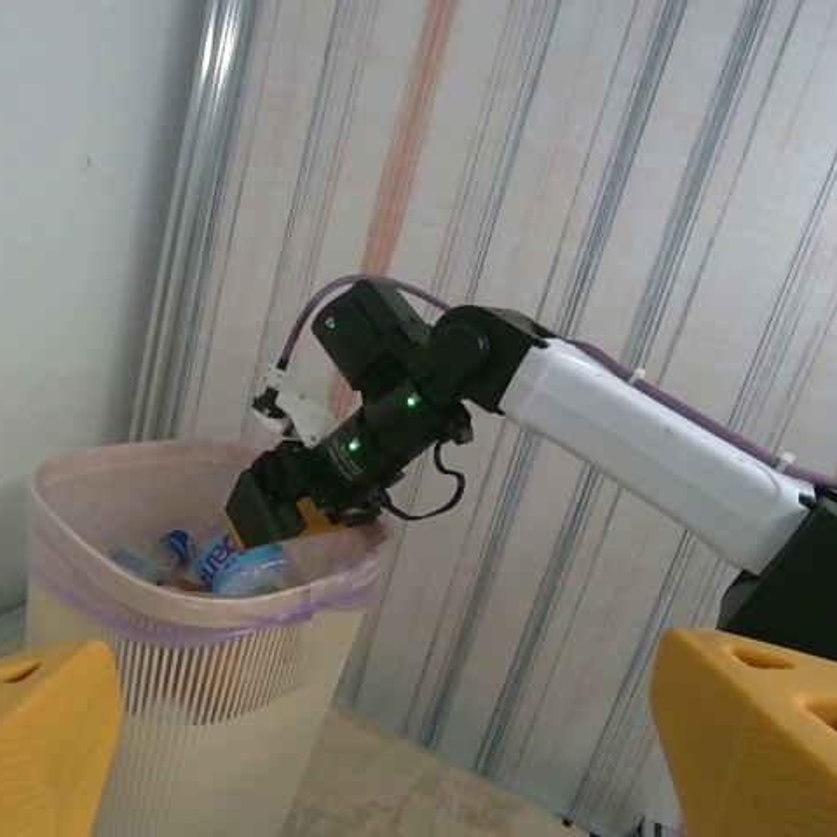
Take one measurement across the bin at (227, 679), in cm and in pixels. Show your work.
Physical size ≈ 23.7 cm
Opposite edges: (26, 637), (350, 642)
Size in pixels = √((350 − 26)² + (642 − 637)²) = 324 px
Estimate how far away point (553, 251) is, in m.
0.705
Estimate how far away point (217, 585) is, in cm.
56.1
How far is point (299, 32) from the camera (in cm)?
77.4
